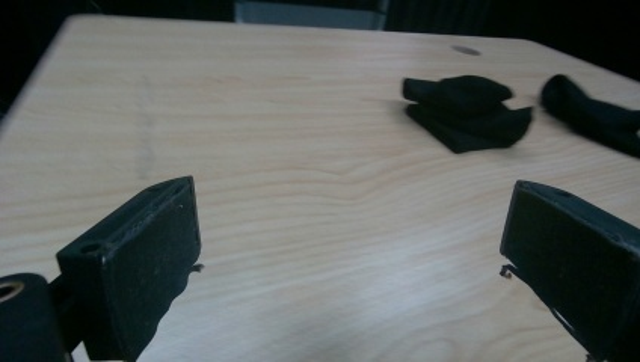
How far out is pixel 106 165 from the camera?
0.639 feet

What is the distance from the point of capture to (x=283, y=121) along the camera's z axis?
26.6 cm

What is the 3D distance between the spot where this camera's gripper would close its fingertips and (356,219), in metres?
0.077

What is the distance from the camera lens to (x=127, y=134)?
8.71 inches

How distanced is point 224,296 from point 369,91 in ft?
0.866

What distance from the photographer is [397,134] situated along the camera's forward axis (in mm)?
276

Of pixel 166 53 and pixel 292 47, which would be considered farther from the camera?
pixel 292 47

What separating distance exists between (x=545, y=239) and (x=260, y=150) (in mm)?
183

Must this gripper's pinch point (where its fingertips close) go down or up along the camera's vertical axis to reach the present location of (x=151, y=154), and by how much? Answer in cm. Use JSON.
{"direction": "up", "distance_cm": 2.5}

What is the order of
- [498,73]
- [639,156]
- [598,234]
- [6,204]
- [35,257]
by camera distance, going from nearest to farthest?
[598,234], [35,257], [6,204], [639,156], [498,73]

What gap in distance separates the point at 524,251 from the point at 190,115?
0.782ft

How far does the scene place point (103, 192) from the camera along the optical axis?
0.581 feet

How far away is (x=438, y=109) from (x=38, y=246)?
276mm

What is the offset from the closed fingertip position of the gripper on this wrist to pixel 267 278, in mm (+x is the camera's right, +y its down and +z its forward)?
(-34, 37, 36)

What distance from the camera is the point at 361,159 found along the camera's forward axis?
9.40 inches

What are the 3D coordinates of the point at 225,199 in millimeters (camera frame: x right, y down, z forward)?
(-54, 10, 186)

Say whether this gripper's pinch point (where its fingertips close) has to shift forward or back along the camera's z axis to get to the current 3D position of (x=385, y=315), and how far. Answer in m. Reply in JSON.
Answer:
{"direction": "forward", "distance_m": 0.030}

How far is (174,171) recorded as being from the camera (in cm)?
19.9

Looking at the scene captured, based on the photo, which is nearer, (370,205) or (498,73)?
(370,205)

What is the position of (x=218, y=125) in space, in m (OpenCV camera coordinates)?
(-0.077, -0.042, 0.247)

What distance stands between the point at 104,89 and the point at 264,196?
18.2cm

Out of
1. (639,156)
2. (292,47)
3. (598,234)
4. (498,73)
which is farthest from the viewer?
(498,73)

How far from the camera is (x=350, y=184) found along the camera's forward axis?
0.214m

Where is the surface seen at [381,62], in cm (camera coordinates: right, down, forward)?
(7.9, -15.4, 42.5)

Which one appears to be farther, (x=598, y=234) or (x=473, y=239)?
(x=473, y=239)

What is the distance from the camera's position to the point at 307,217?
0.184 m

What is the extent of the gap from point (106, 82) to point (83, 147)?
101 millimetres
